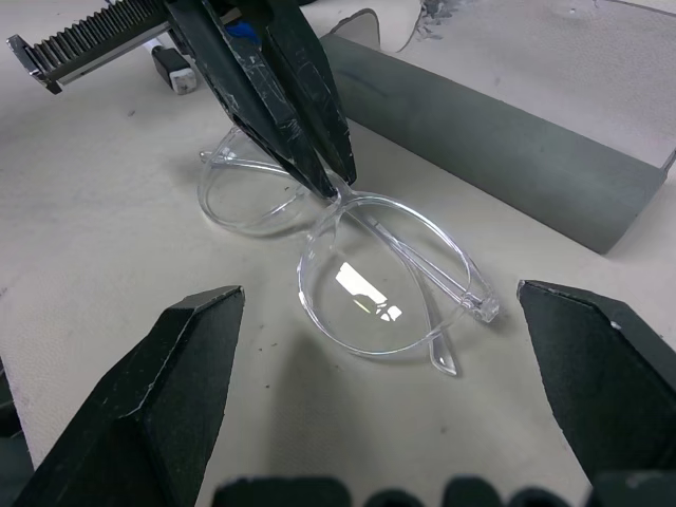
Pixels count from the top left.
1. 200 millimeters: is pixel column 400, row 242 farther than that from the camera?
No.
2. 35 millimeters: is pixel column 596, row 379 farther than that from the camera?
Yes.
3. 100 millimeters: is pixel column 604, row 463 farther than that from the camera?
No.
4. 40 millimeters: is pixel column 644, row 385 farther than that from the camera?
Yes.
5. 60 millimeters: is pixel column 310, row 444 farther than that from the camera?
Yes.
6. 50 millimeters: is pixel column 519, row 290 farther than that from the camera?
Yes.
